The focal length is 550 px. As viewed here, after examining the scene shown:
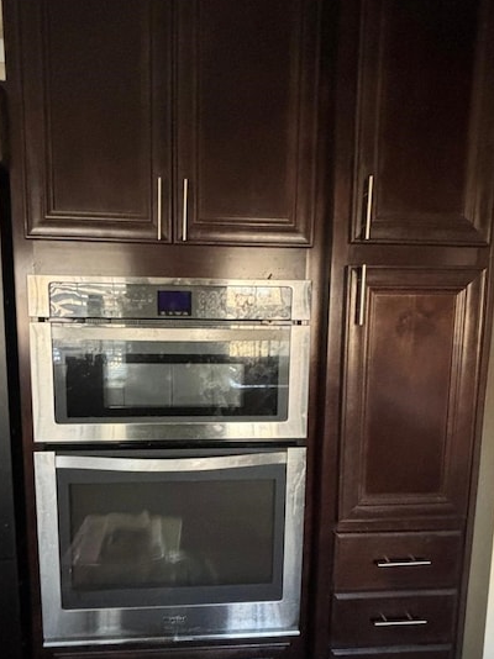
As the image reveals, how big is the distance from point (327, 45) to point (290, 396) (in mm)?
968

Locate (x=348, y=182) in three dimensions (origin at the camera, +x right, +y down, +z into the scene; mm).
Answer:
(272, -395, 1549)

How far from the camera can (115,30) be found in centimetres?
149

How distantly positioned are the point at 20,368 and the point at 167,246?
529 mm

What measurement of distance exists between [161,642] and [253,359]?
90 centimetres

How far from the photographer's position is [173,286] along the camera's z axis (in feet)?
5.04

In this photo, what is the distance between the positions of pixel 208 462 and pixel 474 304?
34.6 inches

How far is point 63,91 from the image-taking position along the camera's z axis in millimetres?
1476

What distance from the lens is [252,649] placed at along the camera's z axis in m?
1.63

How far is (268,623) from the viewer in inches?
64.5

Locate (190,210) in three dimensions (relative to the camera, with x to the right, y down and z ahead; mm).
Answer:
(-157, -322, 1537)

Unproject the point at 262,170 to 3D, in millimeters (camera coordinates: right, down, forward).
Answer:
(39, -432, 1563)

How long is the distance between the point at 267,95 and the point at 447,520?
1.32 meters

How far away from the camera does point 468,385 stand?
5.33 ft

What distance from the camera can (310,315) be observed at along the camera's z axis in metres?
1.60

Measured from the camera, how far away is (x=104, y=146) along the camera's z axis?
1.50 meters

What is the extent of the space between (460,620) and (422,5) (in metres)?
1.76

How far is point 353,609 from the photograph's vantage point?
1.63m
